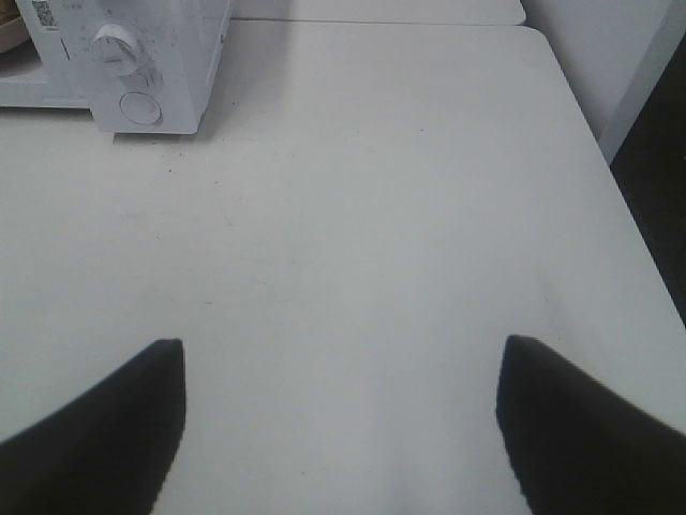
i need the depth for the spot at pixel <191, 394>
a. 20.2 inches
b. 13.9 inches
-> b.
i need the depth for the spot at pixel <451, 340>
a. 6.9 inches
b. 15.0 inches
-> b.
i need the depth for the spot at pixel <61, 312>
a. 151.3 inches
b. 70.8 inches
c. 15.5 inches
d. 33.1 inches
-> c.
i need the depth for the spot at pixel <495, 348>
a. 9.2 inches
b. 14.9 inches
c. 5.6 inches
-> b.
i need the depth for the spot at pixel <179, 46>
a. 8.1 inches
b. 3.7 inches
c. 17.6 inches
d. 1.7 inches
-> c.
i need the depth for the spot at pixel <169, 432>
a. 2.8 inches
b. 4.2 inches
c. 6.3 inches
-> b.
